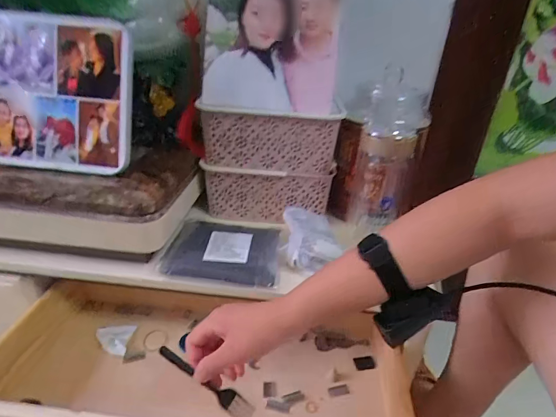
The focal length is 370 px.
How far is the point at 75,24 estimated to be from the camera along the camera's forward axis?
19.41 inches

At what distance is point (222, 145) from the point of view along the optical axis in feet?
1.988

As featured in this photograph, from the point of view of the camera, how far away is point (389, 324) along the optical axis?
1.197ft

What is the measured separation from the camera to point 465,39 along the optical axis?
671 millimetres

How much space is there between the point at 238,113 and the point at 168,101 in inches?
5.66

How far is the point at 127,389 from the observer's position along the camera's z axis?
1.756 feet

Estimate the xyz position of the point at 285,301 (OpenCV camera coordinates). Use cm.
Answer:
(0.8, 9.3, 36.6)

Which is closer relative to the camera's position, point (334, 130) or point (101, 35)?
point (101, 35)

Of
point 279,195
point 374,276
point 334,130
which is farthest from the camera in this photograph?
point 279,195

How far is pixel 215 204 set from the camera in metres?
0.660

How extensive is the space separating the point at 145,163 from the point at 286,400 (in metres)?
0.436

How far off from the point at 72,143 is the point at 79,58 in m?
0.111

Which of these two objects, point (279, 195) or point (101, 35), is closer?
point (101, 35)

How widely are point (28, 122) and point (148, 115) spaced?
6.66 inches

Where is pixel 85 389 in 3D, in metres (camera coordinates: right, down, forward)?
(-0.271, 0.255, 0.515)

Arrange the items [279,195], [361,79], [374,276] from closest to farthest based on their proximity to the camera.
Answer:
[374,276] < [279,195] < [361,79]

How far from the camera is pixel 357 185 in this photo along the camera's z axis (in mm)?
657

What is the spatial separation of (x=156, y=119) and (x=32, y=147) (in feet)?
0.605

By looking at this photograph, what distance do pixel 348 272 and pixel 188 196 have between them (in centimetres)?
37.3

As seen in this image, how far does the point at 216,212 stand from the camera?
0.670 m

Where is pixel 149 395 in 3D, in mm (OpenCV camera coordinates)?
(-189, 277, 539)

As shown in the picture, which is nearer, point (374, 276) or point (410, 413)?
point (374, 276)

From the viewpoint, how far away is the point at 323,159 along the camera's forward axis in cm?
60.7
